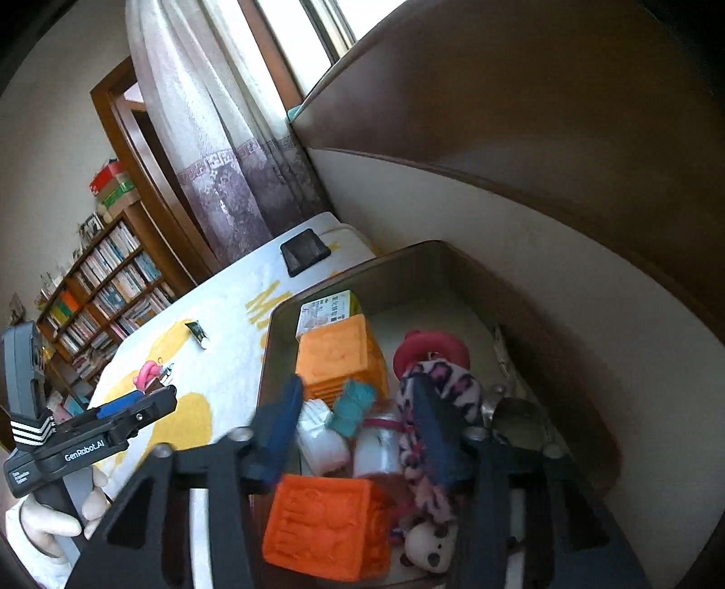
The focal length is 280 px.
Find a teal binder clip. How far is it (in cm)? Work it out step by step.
Position in the image: (352, 407)
Opposite edges: (336, 432), (366, 383)
Apparent size = sqrt((366 - 336)^2 + (432 - 383)^2) = 57 px
True size ≈ 3.2 cm
Distance from the camera = focal length * true size / apparent size = 280 * 3.2 / 57 = 15.7 cm
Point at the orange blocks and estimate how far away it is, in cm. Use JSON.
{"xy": [340, 358], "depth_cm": 18.2}
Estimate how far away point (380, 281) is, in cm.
26.8
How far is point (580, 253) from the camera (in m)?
0.091
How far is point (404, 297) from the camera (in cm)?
27.9
